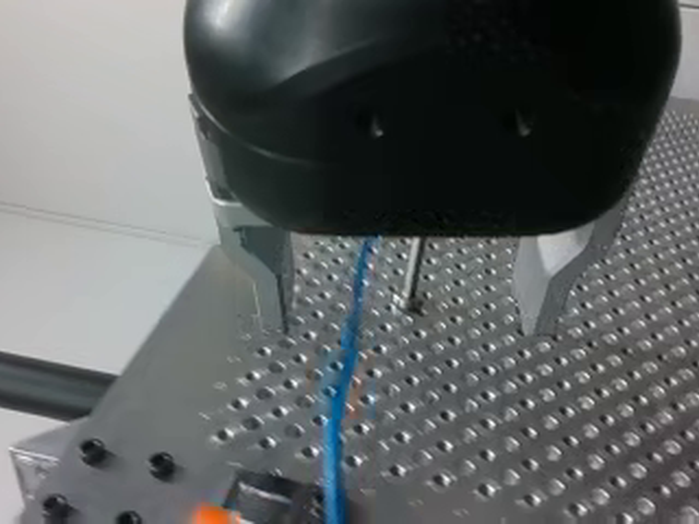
> What is the distance between the camera and the spot at <66, 463>?
281mm
> If you measured straight from the spot at <269, 485> to the spot at <597, 274> with a ruler, what would you get?
282mm
> I want to know how far the spot at <269, 485> is from the camera.
275mm
> Estimate the distance from the camera to the spot at <125, 426>.
302mm
> Determine the distance from the spot at <55, 204> to the spot at <125, 426>.
1529mm
> Work out which of the spot at <597, 274> and the spot at <55, 204> is closer to the camera.
the spot at <597, 274>
> Need depth of the spot at <173, 103> from the camera.
1458mm
